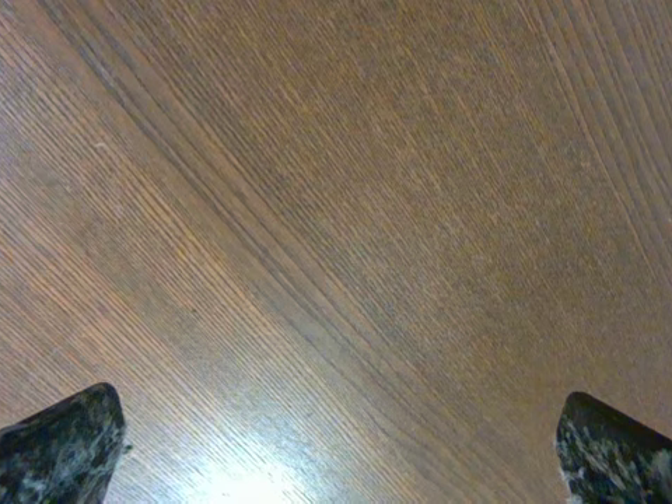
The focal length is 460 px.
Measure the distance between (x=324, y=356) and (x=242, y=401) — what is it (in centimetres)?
4.6

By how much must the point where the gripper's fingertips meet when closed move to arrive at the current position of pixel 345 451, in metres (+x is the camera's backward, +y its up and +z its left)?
(-0.147, -0.073, -0.003)

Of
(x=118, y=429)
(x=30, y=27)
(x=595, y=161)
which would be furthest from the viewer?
(x=595, y=161)

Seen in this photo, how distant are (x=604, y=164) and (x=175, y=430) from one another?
0.829ft

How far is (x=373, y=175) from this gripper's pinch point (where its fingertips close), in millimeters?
135

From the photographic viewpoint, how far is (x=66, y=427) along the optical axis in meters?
0.076

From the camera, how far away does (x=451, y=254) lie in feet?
0.737

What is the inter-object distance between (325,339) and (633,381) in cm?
18.7

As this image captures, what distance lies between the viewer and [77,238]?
0.198 m

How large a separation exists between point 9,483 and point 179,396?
16.5cm

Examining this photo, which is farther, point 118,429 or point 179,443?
point 179,443

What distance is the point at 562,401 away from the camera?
0.256 meters

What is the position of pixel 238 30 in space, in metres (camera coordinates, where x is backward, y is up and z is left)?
(-0.188, 0.091, 0.040)

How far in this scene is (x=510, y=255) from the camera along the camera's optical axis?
23.0cm

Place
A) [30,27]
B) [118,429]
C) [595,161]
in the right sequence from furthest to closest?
[595,161] → [30,27] → [118,429]

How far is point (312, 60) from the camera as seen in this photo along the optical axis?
195 millimetres

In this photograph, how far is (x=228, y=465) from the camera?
0.234 meters

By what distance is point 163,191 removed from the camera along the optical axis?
0.198 meters

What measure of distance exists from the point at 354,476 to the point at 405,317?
0.095m

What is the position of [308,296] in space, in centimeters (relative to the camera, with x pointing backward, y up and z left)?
(-21.9, -2.1, 1.3)

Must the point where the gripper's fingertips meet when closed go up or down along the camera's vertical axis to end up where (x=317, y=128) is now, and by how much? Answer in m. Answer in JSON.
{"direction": "up", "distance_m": 0.089}

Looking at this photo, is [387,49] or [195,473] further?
[195,473]

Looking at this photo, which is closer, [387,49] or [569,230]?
[387,49]

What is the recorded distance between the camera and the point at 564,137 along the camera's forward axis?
0.219 m

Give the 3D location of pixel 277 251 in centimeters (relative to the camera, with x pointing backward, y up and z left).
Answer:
(-21.2, 0.0, 2.7)

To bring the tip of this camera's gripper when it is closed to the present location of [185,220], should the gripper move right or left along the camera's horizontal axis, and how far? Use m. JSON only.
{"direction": "left", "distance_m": 0.068}

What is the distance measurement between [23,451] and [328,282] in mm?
158
